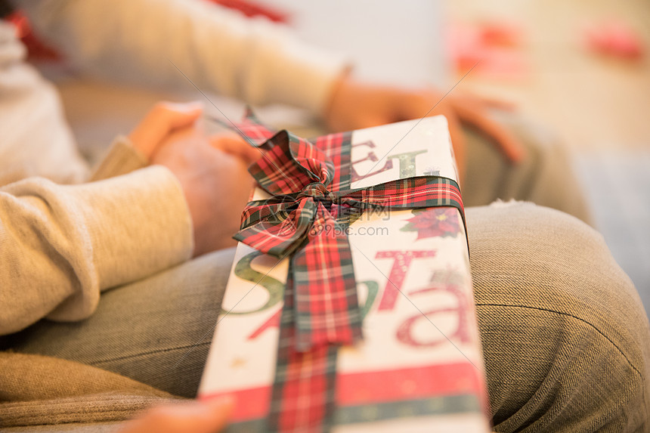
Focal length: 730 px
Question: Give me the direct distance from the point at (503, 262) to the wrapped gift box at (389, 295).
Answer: 13.9 centimeters

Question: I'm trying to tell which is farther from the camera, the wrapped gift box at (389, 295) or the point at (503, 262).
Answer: the point at (503, 262)

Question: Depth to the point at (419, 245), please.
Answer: 54.2 centimeters

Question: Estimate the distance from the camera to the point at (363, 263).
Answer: 54.4 centimeters

